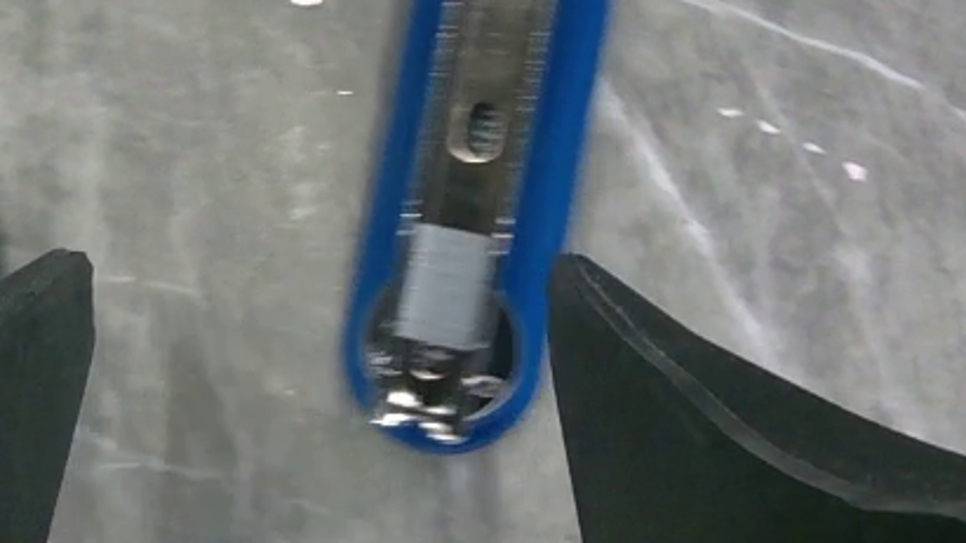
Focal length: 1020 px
- estimated width of the staples at pixel (438, 280) (cm): 1.5
- camera-to-staples at pixel (438, 280) distance (cm): 17.7
